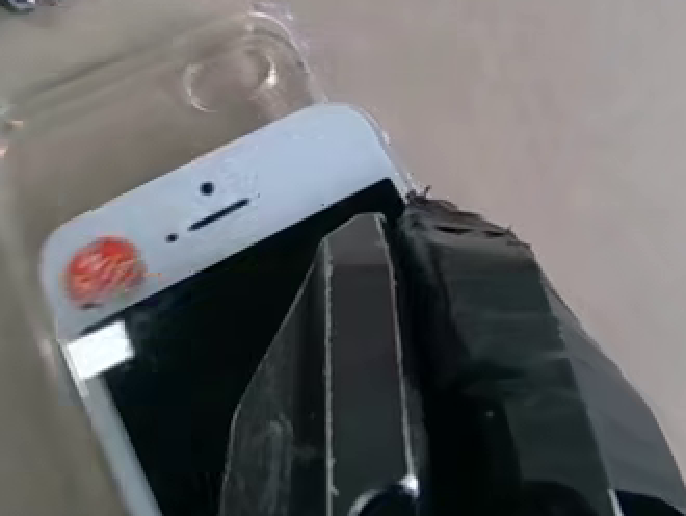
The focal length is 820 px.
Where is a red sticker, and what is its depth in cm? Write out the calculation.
Pixel: (104, 267)
Endpoints: (64, 285), (138, 253)
Span in pixels = √((138 − 64)² + (285 − 253)²) = 81 px
Physical span ≈ 1.2 cm
Depth = focal length × physical span ÷ span in pixels = 820 × 1.2 ÷ 81 = 12.1 cm
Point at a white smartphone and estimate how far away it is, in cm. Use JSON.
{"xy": [169, 286], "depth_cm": 12.0}
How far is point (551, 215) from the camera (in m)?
0.139
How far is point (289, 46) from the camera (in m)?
0.150
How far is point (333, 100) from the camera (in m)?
0.146
